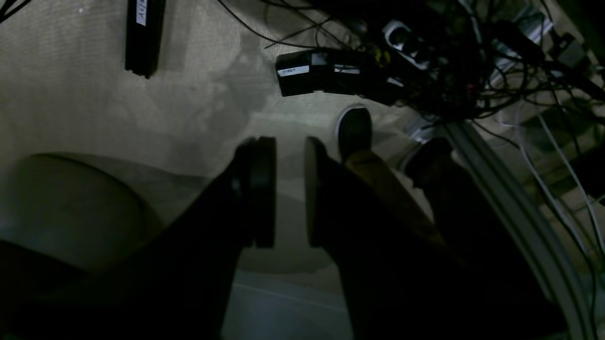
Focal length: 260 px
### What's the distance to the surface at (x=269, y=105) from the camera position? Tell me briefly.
Along the camera's viewing axis, the surface at (x=269, y=105) is 27.8 centimeters out.

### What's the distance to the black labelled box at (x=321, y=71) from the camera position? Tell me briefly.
Along the camera's viewing axis, the black labelled box at (x=321, y=71) is 25.3 centimeters out.

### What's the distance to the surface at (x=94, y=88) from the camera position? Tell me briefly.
Along the camera's viewing axis, the surface at (x=94, y=88) is 26.3 centimeters out.

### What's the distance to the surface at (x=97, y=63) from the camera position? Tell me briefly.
Along the camera's viewing axis, the surface at (x=97, y=63) is 24.7 centimeters out.

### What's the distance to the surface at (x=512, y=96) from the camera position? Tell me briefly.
Along the camera's viewing axis, the surface at (x=512, y=96) is 26.2 centimeters out.

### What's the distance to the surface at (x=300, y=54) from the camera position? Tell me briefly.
Along the camera's viewing axis, the surface at (x=300, y=54) is 24.4 centimeters out.

